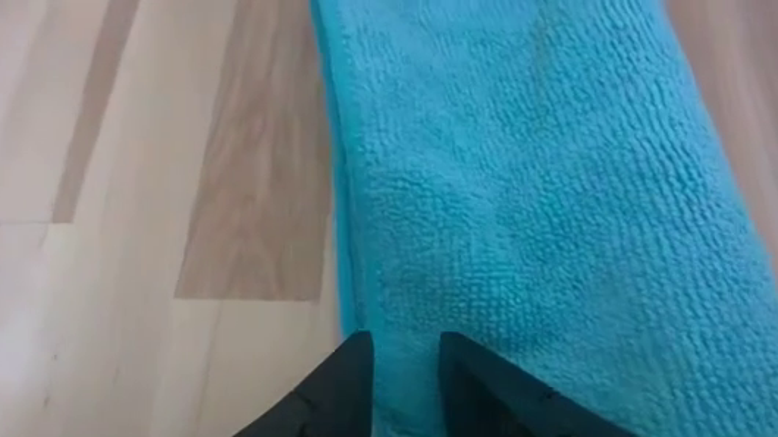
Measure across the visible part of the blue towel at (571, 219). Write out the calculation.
Physical size ≈ 10.9 cm
Endpoints: (341, 269), (735, 185)
Size in pixels = √((735 − 341)² + (269 − 185)²) = 403 px
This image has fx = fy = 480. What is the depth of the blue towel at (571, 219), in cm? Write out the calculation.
Distance from the camera = focal length × physical size ÷ size in pixels = 480 × 10.9 ÷ 403 = 13.0 cm
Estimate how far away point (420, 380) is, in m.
0.12
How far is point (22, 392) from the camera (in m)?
0.14
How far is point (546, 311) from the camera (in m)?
0.12
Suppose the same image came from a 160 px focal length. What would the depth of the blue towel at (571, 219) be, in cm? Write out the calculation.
Distance from the camera = focal length × physical size ÷ size in pixels = 160 × 10.9 ÷ 403 = 4.3 cm
